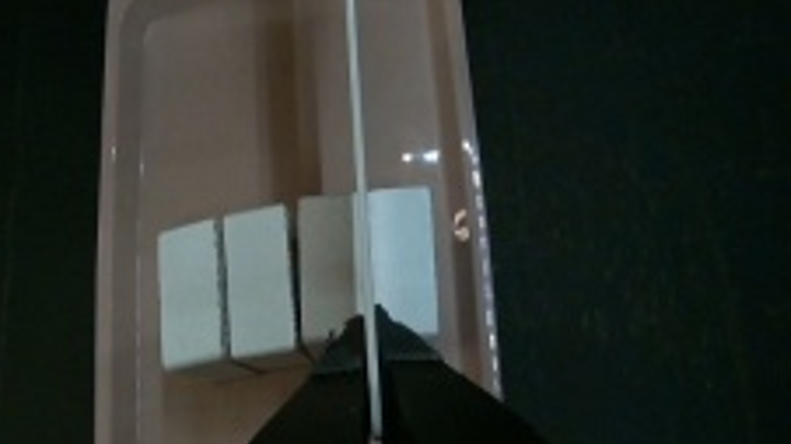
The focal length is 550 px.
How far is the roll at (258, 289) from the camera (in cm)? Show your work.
Physical size ≈ 2.1 cm
Edges: (229, 292), (292, 286)
Size in the image = √((292 - 229)² + (292 - 286)²) = 63 px
Depth = focal length × physical size / size in the image = 550 × 2.1 / 63 = 18.3 cm
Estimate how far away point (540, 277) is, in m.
0.21
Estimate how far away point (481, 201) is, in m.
0.21
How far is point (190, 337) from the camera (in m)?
0.18
